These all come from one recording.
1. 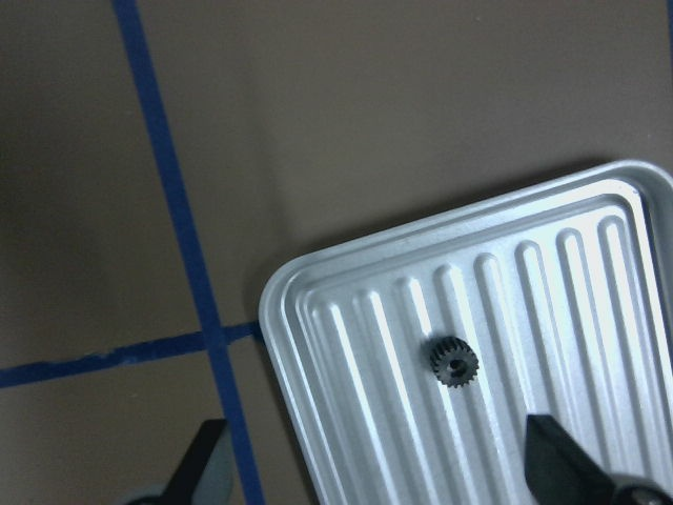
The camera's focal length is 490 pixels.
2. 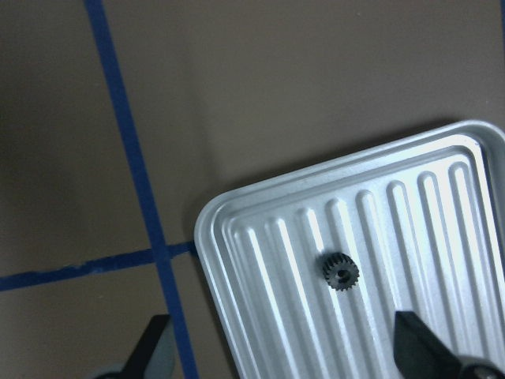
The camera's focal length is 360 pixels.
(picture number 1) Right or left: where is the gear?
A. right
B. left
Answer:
A. right
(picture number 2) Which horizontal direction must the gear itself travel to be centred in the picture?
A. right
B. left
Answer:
B. left
